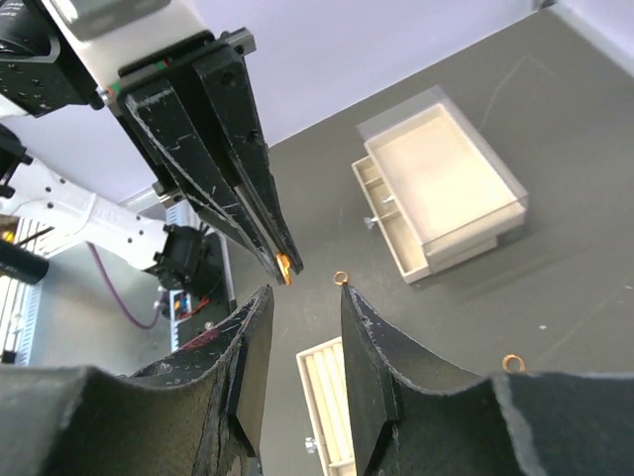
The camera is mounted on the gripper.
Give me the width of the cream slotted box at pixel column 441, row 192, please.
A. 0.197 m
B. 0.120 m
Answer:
A.
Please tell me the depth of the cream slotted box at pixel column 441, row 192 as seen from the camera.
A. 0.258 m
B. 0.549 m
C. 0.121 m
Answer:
B.
